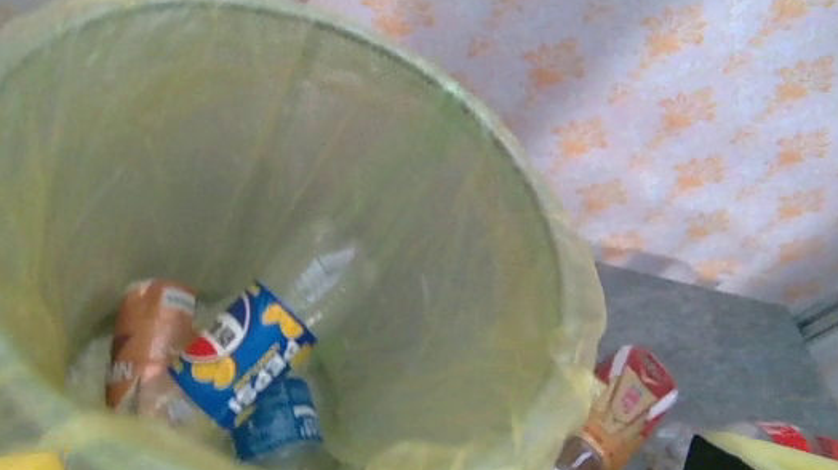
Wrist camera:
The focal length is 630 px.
Which direction in the picture, right or left, would the blue-labelled bottle near (240,355) travel if it were pushed directly toward the gripper?
=> right
If you read the photo like a line of Hebrew text, does the brown-labelled bottle near (147,339) come before or after the middle?
=> after
Would the NumPy slice img[:, img.shape[1] // 2:] include the blue-labelled bottle near (240,355)?
=> no
